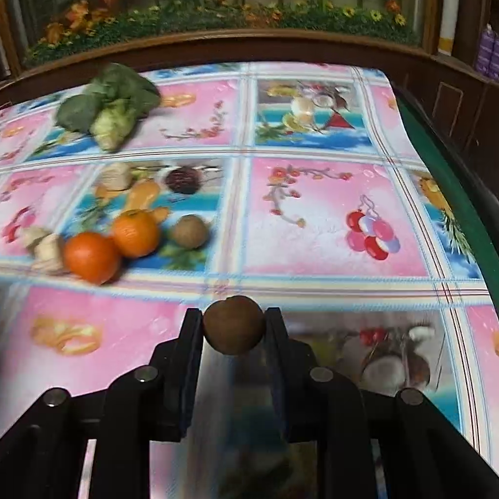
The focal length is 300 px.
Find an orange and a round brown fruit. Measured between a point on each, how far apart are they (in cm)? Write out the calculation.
Orange: pixel (134, 229), depth ≈ 17.0 cm
Round brown fruit: pixel (232, 320), depth ≈ 10.9 cm
Gap in the image plane ≈ 6.7 cm
Depth gap = 17.0 - 10.9 = 6.1 cm
Total distance = √(gap in the image plane² + depth gap²) = √(6.7² + 6.1²) = 9.1 cm
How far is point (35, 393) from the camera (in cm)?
12.3
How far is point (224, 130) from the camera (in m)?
0.291
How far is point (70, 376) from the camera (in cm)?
13.2
